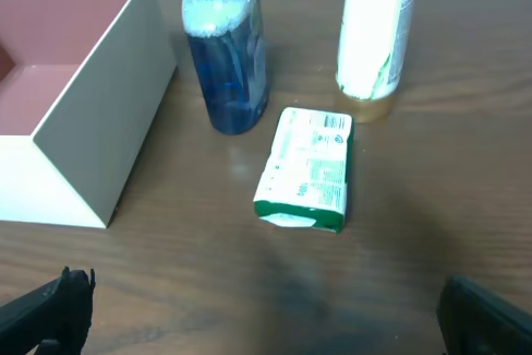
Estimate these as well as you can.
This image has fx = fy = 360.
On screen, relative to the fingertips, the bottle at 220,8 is higher.
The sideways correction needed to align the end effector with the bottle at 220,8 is 27 millimeters to the left.
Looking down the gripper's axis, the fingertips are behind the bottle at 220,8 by 166 millimeters.
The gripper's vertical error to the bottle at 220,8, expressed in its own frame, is 73 millimeters up.
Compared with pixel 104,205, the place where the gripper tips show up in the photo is lower.
